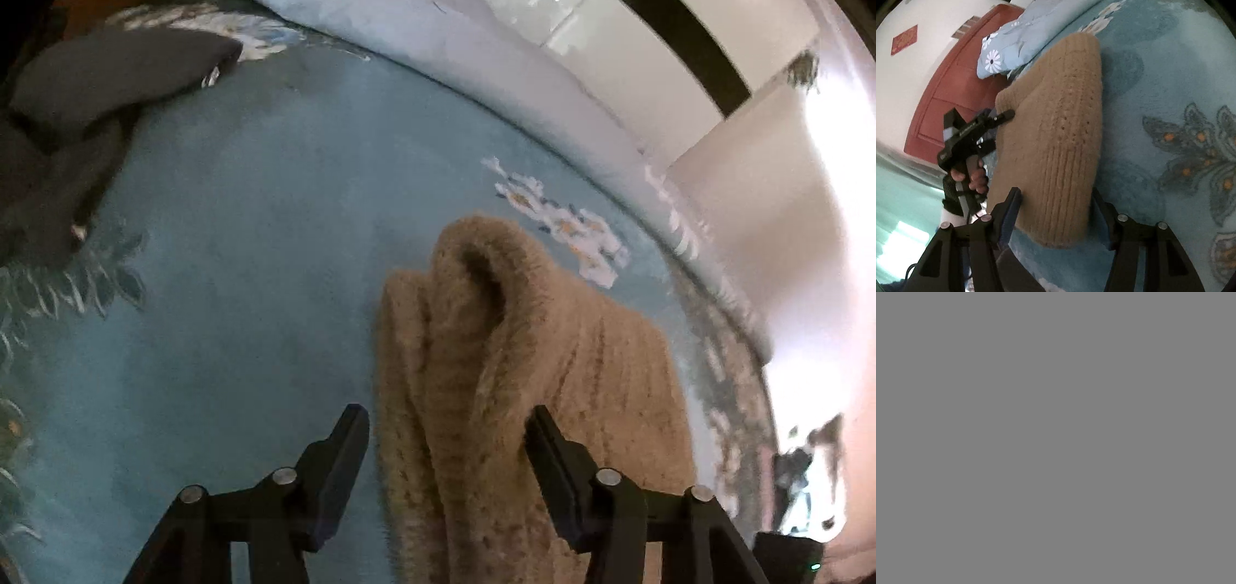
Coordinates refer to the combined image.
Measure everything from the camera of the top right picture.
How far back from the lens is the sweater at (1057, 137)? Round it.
Somewhere near 11 centimetres.

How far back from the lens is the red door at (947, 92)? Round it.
Somewhere near 72 centimetres.

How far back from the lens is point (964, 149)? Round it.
Somewhere near 22 centimetres.

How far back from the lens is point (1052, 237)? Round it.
Somewhere near 9 centimetres.

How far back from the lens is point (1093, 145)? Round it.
Somewhere near 11 centimetres.

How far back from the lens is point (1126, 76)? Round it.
Somewhere near 13 centimetres.

